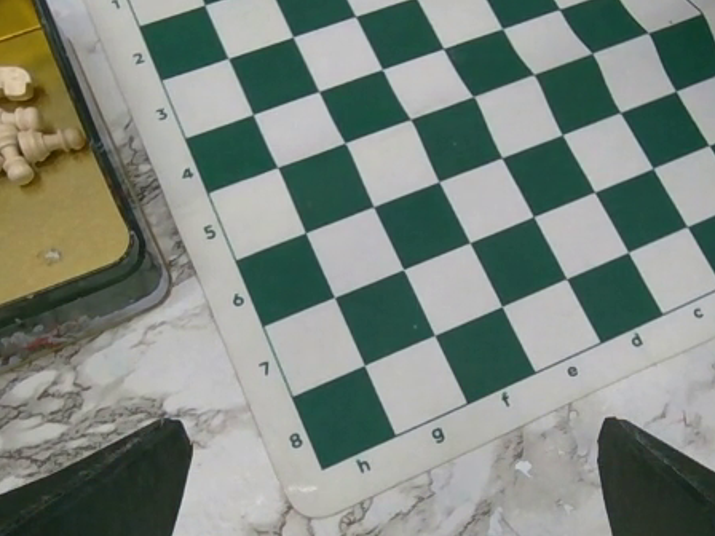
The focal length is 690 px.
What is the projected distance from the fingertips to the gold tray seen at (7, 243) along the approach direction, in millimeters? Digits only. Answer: 171
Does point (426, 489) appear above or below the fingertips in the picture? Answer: below
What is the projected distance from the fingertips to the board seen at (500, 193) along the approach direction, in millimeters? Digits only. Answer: 211
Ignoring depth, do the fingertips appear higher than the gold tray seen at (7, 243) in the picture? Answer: no
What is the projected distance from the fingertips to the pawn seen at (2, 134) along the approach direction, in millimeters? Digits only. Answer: 209
